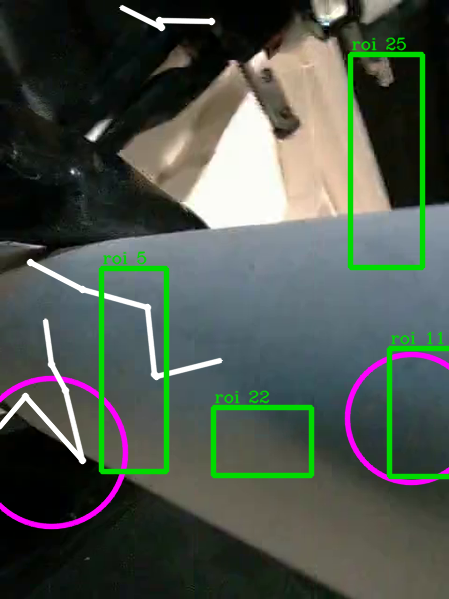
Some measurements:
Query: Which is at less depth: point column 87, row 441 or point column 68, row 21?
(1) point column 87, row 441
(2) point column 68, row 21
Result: 1
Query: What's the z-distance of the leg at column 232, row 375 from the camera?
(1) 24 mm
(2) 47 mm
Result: 2
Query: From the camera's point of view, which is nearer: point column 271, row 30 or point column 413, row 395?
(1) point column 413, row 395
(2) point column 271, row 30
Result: 1
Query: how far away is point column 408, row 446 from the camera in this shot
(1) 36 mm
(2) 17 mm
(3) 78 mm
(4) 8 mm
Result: 1
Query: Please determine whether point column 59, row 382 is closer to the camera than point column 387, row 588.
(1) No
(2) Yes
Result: 1
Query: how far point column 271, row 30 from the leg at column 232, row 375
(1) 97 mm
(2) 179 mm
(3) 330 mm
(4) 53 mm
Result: 2
